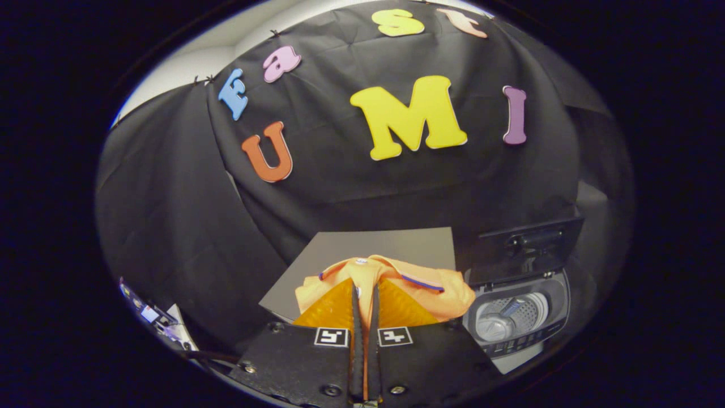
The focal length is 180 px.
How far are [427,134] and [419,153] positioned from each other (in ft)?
0.291

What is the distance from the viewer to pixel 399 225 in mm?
792

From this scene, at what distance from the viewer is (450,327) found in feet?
0.207

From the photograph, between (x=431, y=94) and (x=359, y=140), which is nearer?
(x=431, y=94)

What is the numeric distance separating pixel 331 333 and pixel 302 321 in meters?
0.025

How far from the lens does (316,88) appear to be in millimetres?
541

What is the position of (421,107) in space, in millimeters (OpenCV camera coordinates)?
(184, -383, 515)

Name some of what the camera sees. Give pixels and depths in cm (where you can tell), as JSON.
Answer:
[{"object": "orange shirt", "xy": [391, 284], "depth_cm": 12.9}, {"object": "round drum", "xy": [515, 318]}]

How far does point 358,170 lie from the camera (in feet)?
2.293

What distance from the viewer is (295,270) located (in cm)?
39.7

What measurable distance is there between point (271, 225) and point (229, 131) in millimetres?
675

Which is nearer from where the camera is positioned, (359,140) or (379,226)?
(359,140)

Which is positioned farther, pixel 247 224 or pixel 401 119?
pixel 247 224

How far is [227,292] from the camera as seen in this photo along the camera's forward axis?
0.578m

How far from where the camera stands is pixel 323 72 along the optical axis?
0.498 metres

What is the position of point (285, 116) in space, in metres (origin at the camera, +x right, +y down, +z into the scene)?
(-0.346, -0.434, 0.624)

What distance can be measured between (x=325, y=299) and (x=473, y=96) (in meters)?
0.735

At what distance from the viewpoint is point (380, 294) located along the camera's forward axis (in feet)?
0.374
